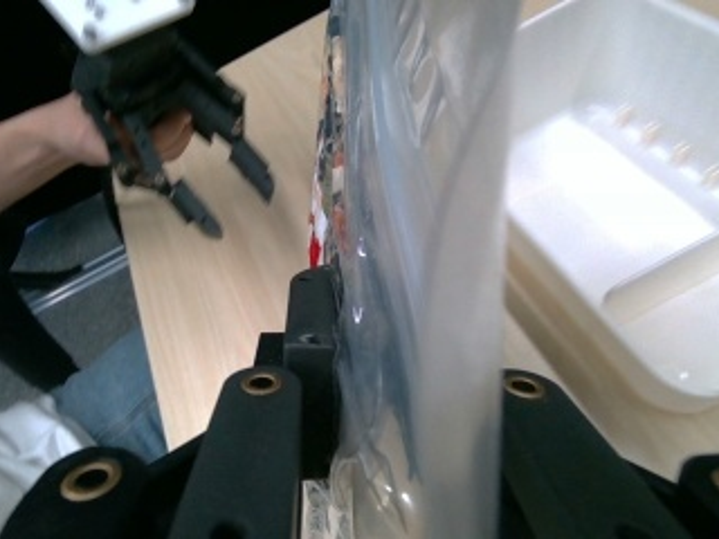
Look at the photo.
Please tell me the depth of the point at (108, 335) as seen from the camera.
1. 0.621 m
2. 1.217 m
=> 2. 1.217 m
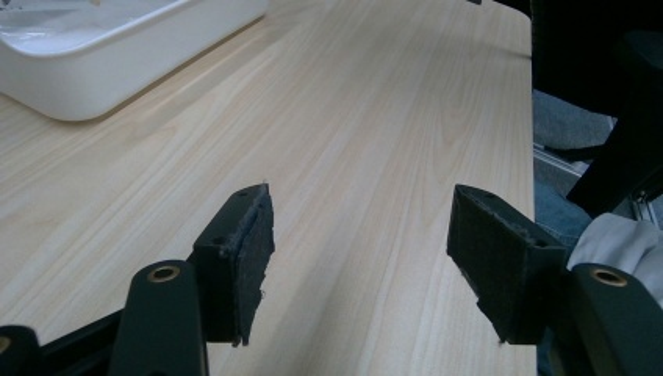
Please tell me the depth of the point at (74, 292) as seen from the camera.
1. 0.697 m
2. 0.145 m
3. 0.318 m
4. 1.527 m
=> 2. 0.145 m
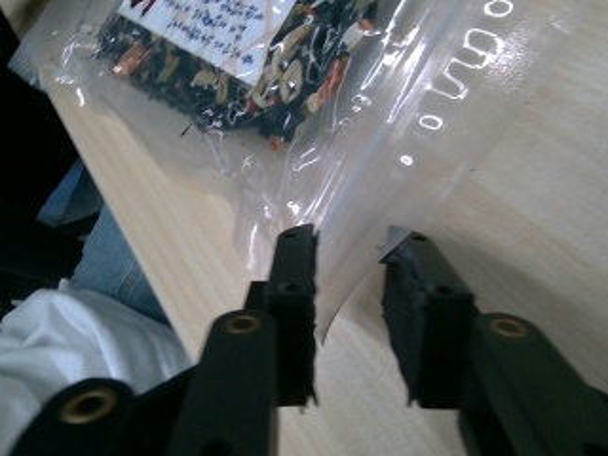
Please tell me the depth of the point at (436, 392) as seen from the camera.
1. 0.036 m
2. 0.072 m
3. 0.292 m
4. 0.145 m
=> 2. 0.072 m
